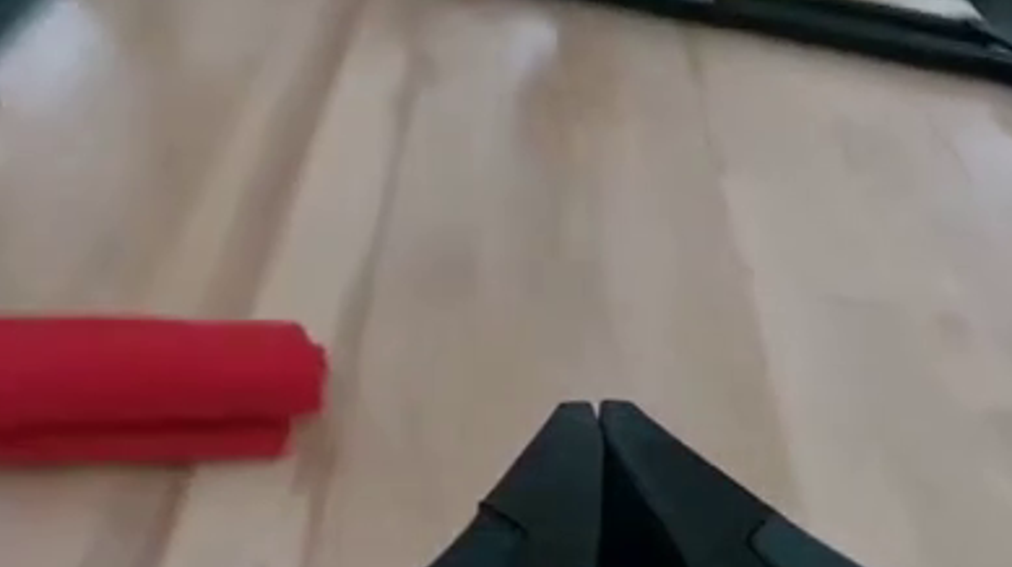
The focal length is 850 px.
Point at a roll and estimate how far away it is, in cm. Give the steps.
Location: (131, 386)
Endpoints: (130, 318), (130, 461)
Size in pixels = 461 - 318 = 143 px
True size ≈ 5.1 cm
Distance = focal length × true size / size in pixels = 850 × 5.1 / 143 = 30.3 cm
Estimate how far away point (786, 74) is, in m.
0.619
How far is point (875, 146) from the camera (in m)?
0.570
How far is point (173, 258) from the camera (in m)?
0.373
